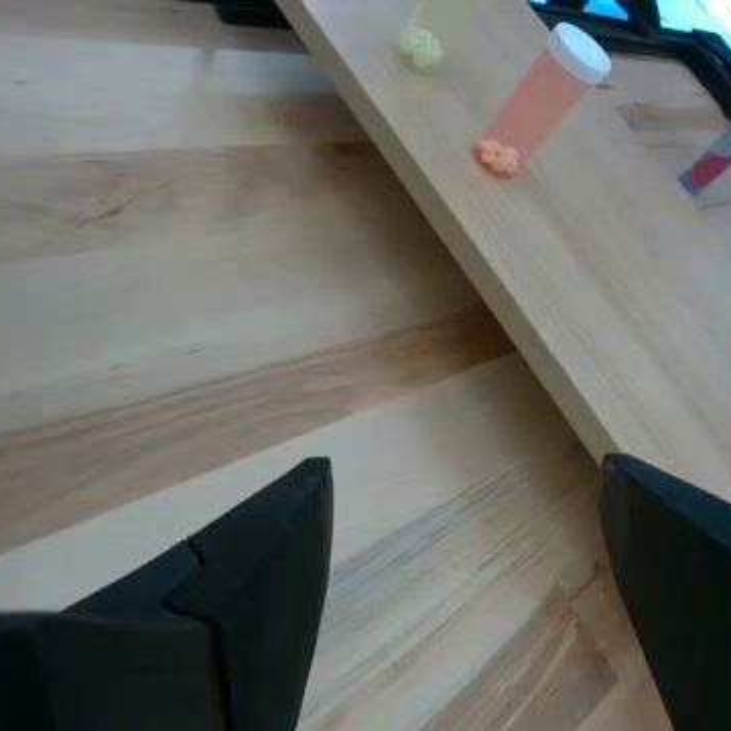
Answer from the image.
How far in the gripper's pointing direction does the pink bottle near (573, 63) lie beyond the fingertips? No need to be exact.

about 18 centimeters

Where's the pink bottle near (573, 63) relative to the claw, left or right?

right

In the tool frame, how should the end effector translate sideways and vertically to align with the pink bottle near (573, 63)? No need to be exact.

right: 5 centimeters, up: 8 centimeters

